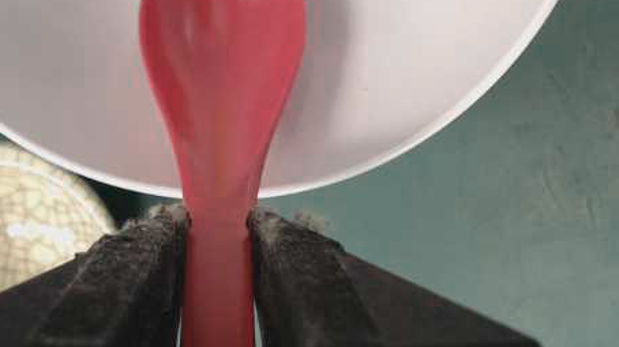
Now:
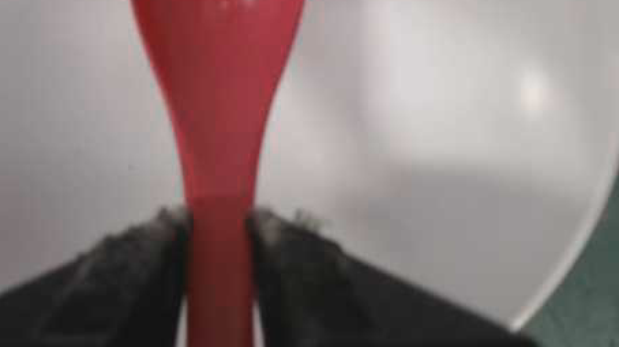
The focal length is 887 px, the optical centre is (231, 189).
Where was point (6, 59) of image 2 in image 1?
out of view
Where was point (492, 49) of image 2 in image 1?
out of view
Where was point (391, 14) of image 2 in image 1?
out of view
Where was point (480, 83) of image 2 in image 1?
out of view
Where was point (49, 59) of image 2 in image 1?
out of view
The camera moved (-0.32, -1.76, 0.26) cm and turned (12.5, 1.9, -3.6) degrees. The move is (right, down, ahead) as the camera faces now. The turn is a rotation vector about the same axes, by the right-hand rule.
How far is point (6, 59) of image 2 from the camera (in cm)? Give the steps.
Match in image 1: out of view, so can't triangulate
Depth by eye ≈ 20.2 cm
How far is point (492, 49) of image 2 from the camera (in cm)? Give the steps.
Match in image 1: out of view, so can't triangulate
Depth by eye ≈ 17.9 cm
